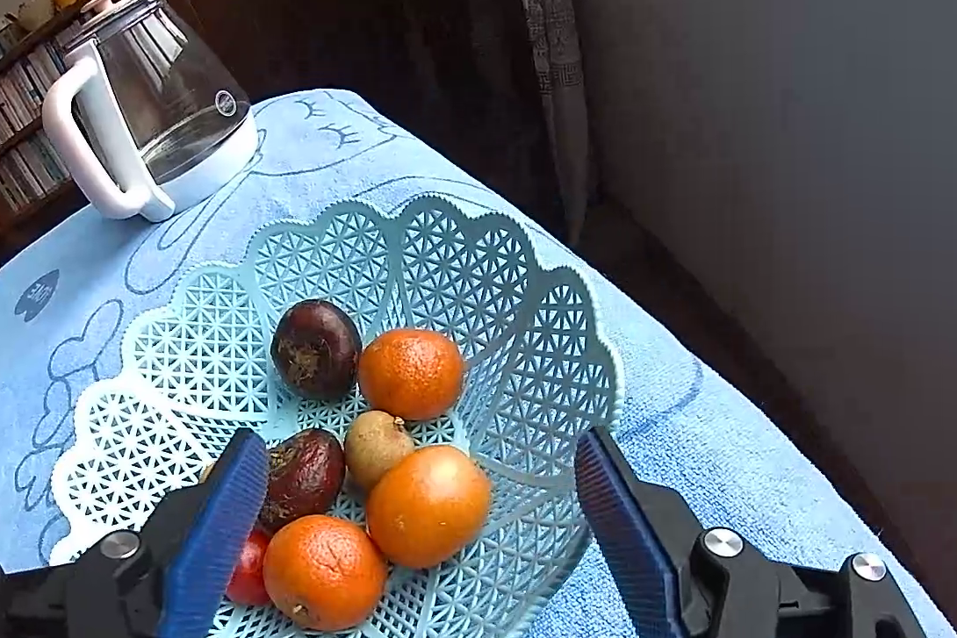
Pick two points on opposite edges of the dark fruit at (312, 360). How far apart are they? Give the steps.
Physical span ≈ 4.1 cm
Edges: (305, 396), (325, 301)
Span in the image = √((325 - 305)² + (396 - 301)²) = 97 px
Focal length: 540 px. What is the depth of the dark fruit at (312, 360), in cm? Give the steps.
Depth = focal length · physical span / span in the image = 540 · 4.1 / 97 = 22.8 cm
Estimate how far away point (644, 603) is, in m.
0.07
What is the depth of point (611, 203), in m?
1.19
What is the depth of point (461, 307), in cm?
21.9
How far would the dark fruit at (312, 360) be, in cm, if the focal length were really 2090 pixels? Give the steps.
Depth = focal length · physical span / span in the image = 2090 · 4.1 / 97 = 88.3 cm
